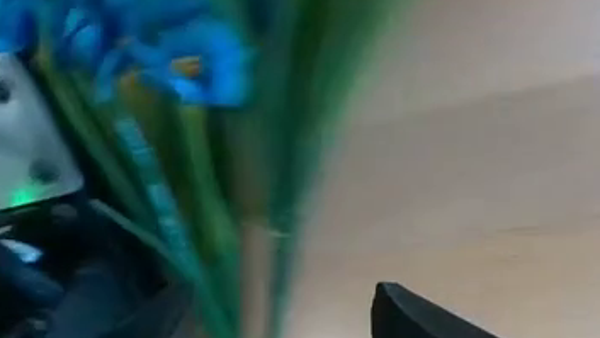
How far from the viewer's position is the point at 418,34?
0.165 metres

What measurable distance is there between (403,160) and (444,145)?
13mm

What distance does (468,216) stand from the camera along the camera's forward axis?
190mm

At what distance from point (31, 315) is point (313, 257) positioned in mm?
102

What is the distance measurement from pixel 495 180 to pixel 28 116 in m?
0.152

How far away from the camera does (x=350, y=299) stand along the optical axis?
0.215 metres

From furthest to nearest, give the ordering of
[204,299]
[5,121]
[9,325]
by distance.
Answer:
[204,299]
[5,121]
[9,325]

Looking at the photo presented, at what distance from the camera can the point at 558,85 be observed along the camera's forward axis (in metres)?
0.166

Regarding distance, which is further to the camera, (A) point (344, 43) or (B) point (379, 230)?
(B) point (379, 230)

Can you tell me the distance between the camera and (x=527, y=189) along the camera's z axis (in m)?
0.182

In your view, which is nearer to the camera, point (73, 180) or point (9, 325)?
point (9, 325)

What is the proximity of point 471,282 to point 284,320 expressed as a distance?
0.244ft

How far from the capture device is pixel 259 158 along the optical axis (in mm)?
189

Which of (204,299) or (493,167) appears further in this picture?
(204,299)

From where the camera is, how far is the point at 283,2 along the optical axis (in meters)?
0.165

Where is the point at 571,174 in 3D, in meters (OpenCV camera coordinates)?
(0.080, 0.002, 0.178)

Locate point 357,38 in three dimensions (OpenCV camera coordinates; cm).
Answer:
(1.6, -3.8, 16.7)

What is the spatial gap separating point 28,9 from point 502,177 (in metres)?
0.156

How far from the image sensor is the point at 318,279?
0.700 ft

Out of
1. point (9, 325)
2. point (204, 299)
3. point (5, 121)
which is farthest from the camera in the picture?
point (204, 299)

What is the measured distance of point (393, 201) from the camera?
7.56 inches

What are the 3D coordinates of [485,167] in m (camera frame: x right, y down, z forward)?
(0.056, 0.000, 0.181)

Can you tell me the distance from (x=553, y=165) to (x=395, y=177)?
4.6 centimetres
